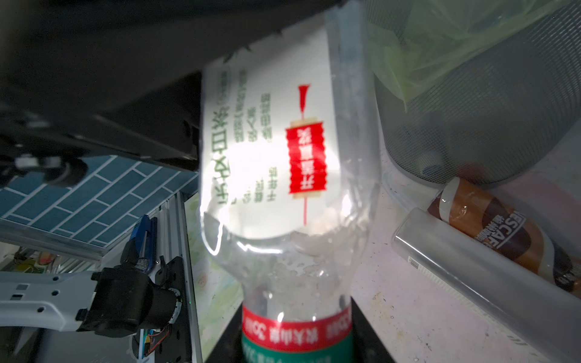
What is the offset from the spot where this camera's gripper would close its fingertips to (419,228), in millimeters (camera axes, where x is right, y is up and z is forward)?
(152, 7, 155)

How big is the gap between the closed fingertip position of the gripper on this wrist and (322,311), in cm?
4.8

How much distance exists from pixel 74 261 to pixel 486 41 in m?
0.884

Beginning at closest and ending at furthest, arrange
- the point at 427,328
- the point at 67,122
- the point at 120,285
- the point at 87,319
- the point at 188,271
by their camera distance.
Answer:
the point at 67,122 < the point at 427,328 < the point at 87,319 < the point at 120,285 < the point at 188,271

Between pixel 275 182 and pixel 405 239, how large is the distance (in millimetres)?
249

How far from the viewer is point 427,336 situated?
243 millimetres

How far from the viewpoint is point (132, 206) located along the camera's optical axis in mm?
574

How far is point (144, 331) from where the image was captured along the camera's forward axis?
15.46 inches

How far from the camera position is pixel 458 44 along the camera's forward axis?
14.2 cm

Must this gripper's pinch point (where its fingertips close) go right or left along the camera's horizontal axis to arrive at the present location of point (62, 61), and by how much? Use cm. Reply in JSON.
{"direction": "left", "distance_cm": 4.5}

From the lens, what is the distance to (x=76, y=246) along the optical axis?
56.3 cm

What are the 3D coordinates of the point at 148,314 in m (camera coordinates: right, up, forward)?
(-0.250, -0.197, 0.347)

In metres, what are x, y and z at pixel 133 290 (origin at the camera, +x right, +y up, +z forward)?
(-0.261, -0.150, 0.327)

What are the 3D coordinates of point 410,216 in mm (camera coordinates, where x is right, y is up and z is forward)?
(146, -31, 260)

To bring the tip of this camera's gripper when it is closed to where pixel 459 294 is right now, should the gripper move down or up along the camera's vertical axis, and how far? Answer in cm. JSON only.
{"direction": "down", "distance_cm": 5.3}

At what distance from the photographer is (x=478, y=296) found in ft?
0.669

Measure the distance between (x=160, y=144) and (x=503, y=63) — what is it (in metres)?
0.228

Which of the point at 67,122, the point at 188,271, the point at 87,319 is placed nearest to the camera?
the point at 67,122

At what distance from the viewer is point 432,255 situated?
0.233 meters

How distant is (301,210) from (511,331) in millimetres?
270

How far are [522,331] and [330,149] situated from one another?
0.881ft

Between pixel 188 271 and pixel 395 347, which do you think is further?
pixel 188 271

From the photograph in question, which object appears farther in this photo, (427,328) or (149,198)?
(149,198)

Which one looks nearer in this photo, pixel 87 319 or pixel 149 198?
pixel 87 319

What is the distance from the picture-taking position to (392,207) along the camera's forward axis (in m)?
0.331

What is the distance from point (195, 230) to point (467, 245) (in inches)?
20.31

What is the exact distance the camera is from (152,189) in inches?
22.44
